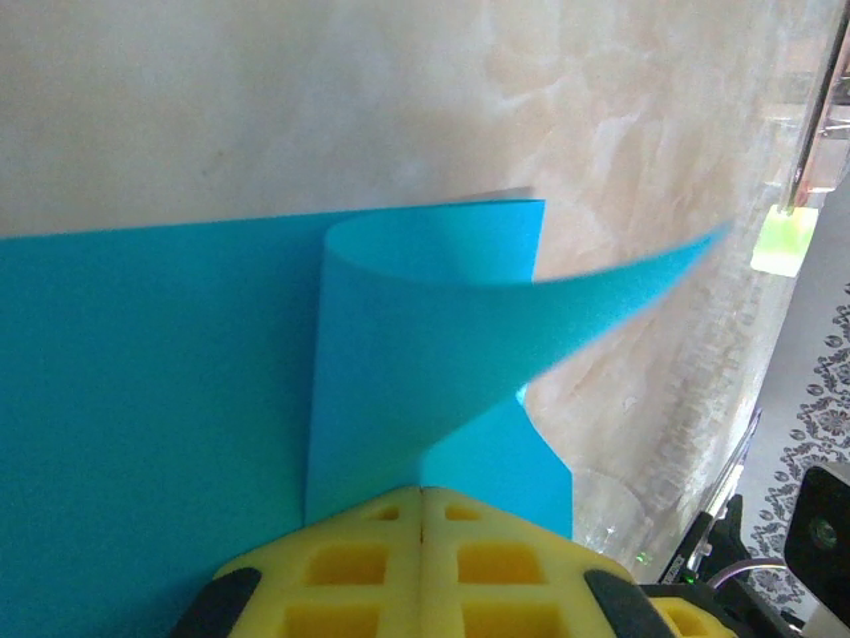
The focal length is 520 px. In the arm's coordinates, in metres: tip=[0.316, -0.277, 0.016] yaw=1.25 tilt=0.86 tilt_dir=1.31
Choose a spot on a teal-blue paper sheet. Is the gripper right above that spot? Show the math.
Teal-blue paper sheet: at (183, 362)
Going straight down, the gripper lands at: (409, 507)
Error right in the picture ≈ -0.035 m
Error up in the picture ≈ 0.044 m
Picture right, in the arm's axes = (cos(yaw), sin(yaw)) = (cos(1.25), sin(1.25)) = (0.315, 0.949)
Picture up, in the arm's axes = (-sin(yaw), cos(yaw)) = (-0.949, 0.315)
Move = error right * picture right + error up * picture up = -0.035 * (0.315, 0.949) + 0.044 * (-0.949, 0.315) = (-0.053, -0.019) m
Goal = tip + move = (0.316, -0.277) + (-0.053, -0.019) = (0.263, -0.296) m
Length of the move = sqrt((-0.053)^2 + (-0.019)^2) = 0.056 m
Lined up (within 0.02 m)? 0.056 >= 0.02, so no
